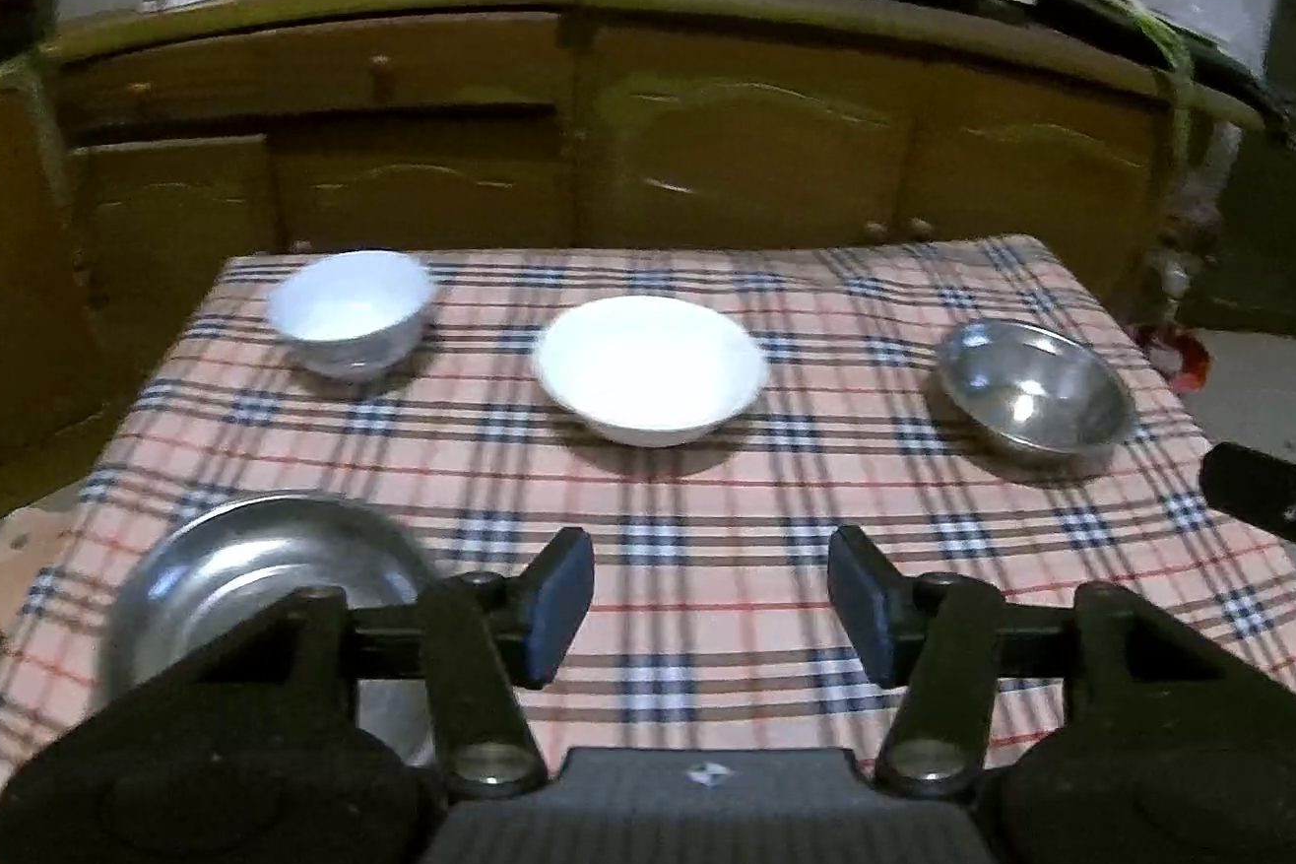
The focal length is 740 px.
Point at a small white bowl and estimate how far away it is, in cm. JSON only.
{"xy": [648, 367], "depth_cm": 54.2}
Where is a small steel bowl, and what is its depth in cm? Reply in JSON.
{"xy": [1042, 394], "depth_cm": 57.4}
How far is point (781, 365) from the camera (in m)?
0.59
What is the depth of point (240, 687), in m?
0.06
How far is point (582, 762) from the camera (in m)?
0.06
